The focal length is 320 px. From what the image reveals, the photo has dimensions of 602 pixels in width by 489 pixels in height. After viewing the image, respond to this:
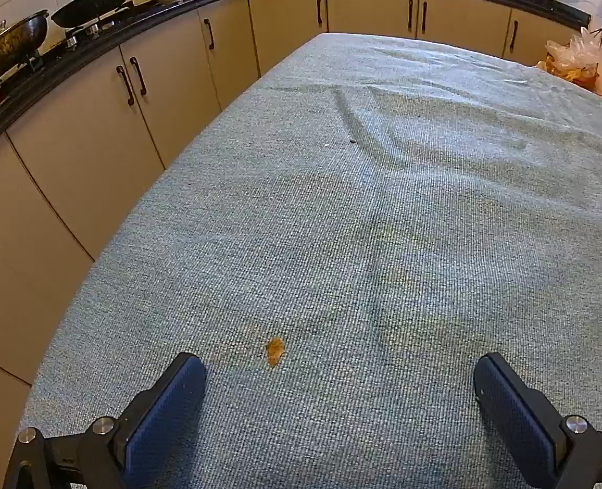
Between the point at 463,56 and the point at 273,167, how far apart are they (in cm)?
32.1

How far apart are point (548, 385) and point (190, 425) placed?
0.452 ft

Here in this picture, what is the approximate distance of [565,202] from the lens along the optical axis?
0.483 feet

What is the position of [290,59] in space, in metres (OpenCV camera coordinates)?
(-0.017, -0.208, 0.317)

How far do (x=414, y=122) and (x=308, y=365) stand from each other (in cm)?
18.0

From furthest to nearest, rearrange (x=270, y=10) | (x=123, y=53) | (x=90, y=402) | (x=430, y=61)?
(x=270, y=10), (x=123, y=53), (x=430, y=61), (x=90, y=402)

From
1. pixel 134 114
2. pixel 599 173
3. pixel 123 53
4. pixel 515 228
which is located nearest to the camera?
pixel 515 228

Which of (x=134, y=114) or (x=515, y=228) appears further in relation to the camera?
(x=134, y=114)

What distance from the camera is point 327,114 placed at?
0.220 meters

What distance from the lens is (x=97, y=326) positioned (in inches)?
5.06

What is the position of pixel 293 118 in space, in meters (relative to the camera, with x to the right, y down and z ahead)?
(-0.007, -0.091, 0.221)

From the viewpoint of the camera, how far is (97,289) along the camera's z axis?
0.467 feet

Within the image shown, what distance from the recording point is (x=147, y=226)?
166mm

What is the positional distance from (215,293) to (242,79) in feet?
4.552

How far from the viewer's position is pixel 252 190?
173 mm

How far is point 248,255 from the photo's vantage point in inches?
5.70

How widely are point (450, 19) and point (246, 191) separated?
4.133 ft

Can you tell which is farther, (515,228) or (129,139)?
(129,139)

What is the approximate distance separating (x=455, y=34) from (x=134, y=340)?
1366 mm

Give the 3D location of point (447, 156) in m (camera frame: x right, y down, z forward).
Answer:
(0.089, -0.056, 0.179)

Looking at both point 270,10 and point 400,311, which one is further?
point 270,10

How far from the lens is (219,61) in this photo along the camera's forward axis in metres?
1.079

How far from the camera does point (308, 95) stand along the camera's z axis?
0.806 feet
